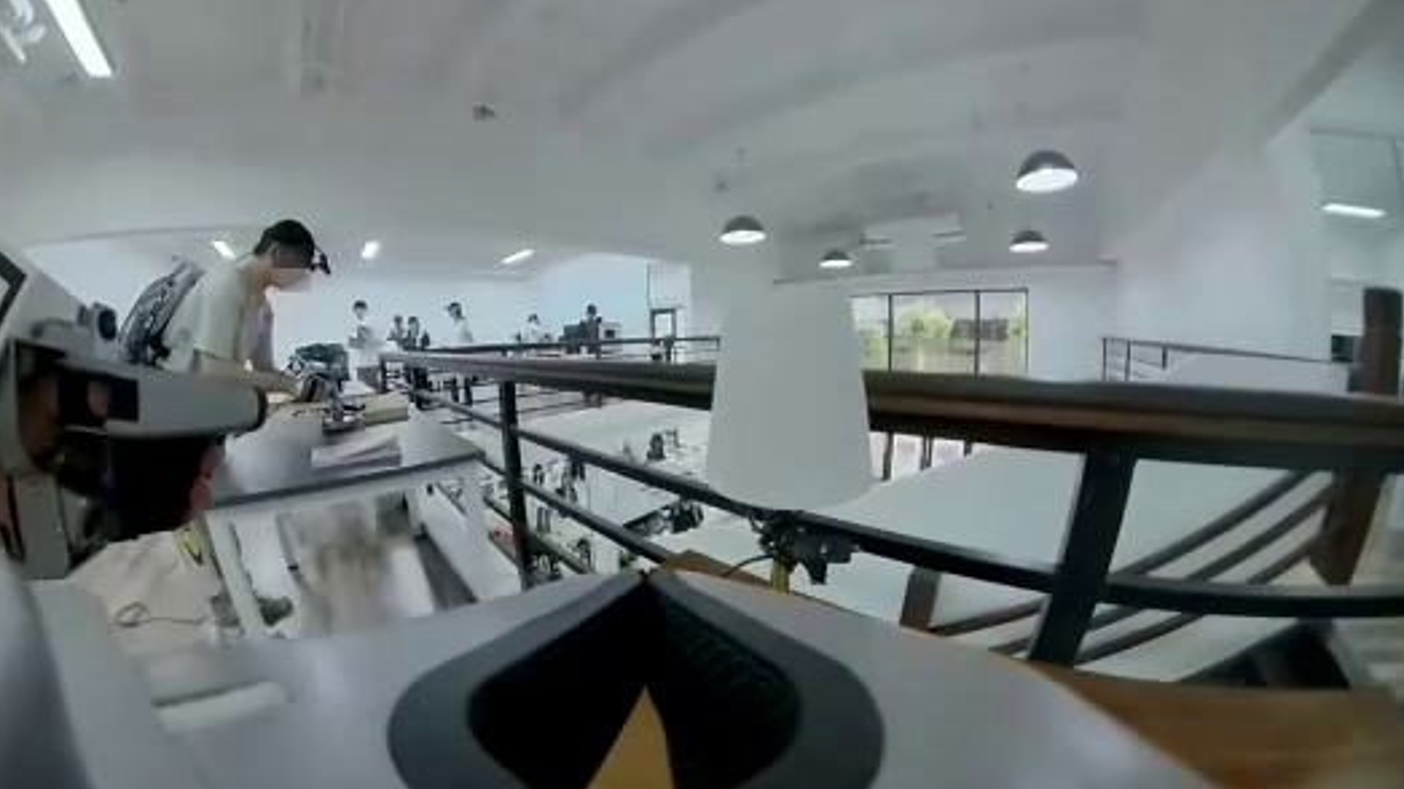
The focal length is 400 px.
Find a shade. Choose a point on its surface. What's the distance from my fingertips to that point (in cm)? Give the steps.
Where the fingertips would meet: pixel (639, 566), depth ≈ 10.7 cm
Shade: pixel (801, 411), depth ≈ 33.5 cm
Forward = object depth − fingertip depth = 33.5 − 10.7 = 22.8 cm
Right of the fingertips ≈ 12.4 cm
Down from the fingertips ≈ -2.2 cm
Straight-line distance = √(forward² + right² + down²) = √(22.8² + 12.4² + (-2.2)²) = 26.0 cm
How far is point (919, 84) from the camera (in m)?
2.993
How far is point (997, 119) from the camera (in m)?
3.112
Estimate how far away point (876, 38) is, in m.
2.570
